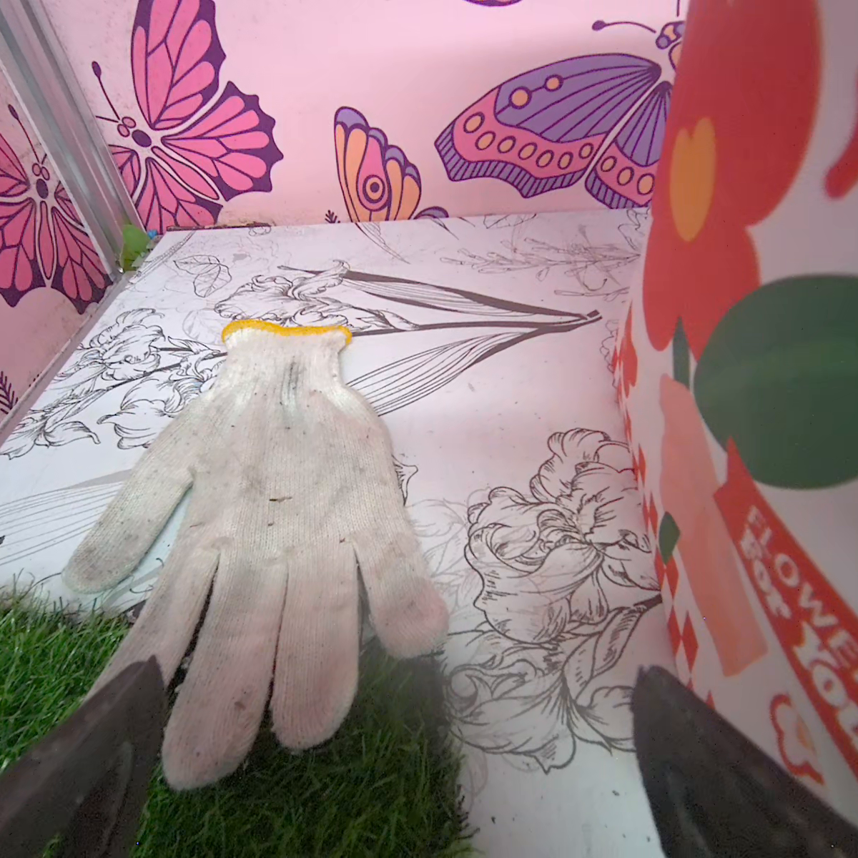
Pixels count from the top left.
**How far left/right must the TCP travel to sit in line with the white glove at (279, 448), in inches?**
2.1 inches to the left.

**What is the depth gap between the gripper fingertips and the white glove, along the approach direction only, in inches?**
5.7 inches.

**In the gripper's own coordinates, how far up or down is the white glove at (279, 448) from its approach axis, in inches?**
1.2 inches down.

